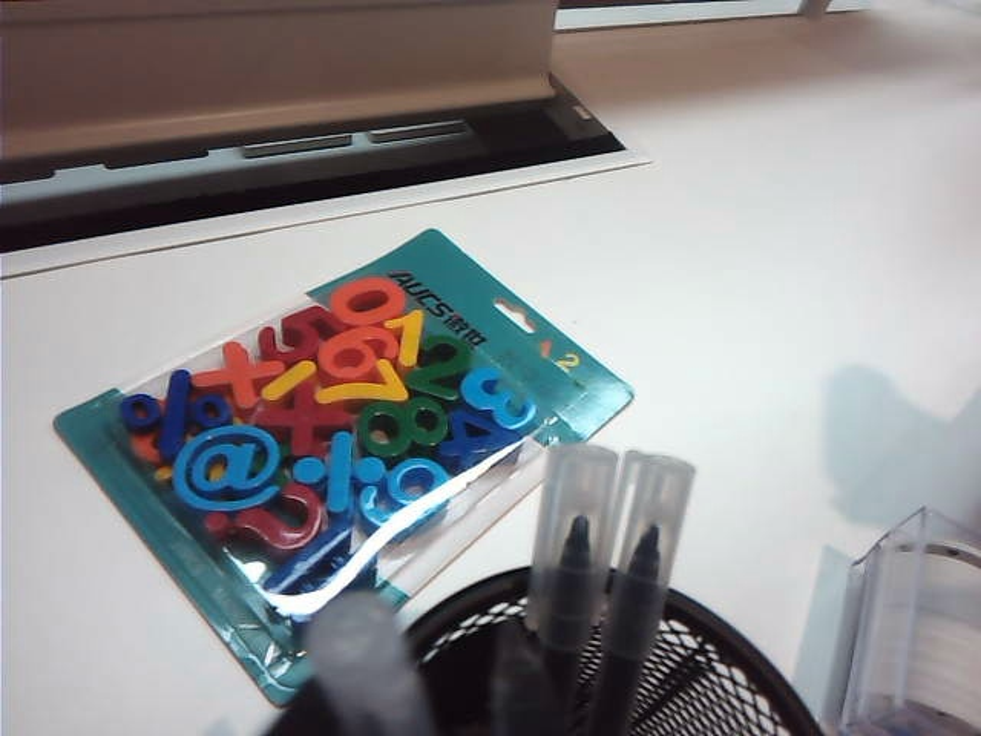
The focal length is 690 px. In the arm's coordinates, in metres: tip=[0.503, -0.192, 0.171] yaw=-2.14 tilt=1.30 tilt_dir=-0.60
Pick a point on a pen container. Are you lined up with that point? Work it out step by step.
Pen container: pixel (707, 683)
Going straight down, the gripper lands at: (424, 725)
Error right in the picture: about 0.055 m
Error up in the picture: about 0.014 m
Picture right, in the arm's axes = (cos(yaw), sin(yaw)) = (cos(-2.14), sin(-2.14)) = (-0.539, -0.842)
Picture up, in the arm's axes = (-sin(yaw), cos(yaw)) = (0.842, -0.539)
Move = error right * picture right + error up * picture up = 0.055 * (-0.539, -0.842) + 0.014 * (0.842, -0.539) = (-0.018, -0.054) m
Target = tip + move = (0.503, -0.192) + (-0.018, -0.054) = (0.485, -0.246) m
Distance to move = sqrt((-0.018)^2 + (-0.054)^2) = 0.057 m
Lined up (within 0.02 m)? 0.057 >= 0.02, so no
